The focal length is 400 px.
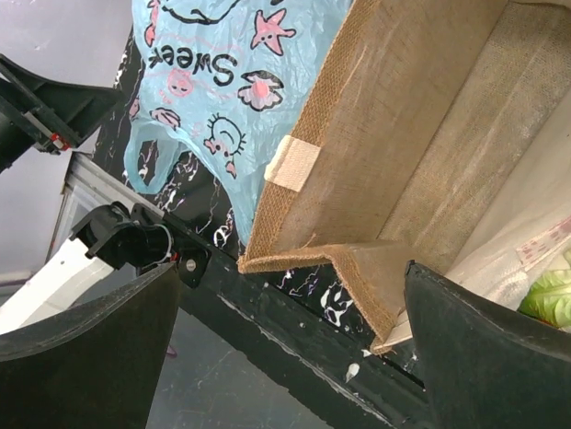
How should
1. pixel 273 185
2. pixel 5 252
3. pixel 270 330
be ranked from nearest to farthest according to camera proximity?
1. pixel 273 185
2. pixel 270 330
3. pixel 5 252

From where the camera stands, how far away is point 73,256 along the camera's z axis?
55.5cm

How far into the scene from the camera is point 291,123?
42.8 cm

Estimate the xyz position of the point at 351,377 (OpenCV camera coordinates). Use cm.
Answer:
(8.6, 21.0, 50.8)

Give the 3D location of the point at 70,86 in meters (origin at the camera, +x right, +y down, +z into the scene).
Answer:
(-0.218, -0.130, 0.409)

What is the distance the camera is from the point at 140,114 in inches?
19.86

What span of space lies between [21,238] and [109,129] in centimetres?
29.8

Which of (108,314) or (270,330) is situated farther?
(270,330)

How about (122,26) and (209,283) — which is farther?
(122,26)

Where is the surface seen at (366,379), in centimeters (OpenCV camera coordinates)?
(10.3, 20.9, 49.7)

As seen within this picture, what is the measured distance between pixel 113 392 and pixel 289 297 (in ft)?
1.550

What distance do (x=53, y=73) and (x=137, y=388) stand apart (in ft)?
2.596

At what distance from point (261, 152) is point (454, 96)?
228mm

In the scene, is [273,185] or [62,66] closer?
[273,185]

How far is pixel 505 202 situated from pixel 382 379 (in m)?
0.257

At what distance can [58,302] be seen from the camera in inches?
21.77

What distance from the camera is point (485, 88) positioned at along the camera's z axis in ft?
1.431

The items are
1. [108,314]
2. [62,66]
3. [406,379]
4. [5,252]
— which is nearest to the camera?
[108,314]

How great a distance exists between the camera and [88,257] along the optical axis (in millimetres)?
556

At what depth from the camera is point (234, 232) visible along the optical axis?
614 millimetres

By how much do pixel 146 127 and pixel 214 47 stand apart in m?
0.196

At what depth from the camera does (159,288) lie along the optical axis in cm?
12.7

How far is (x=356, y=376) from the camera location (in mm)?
505
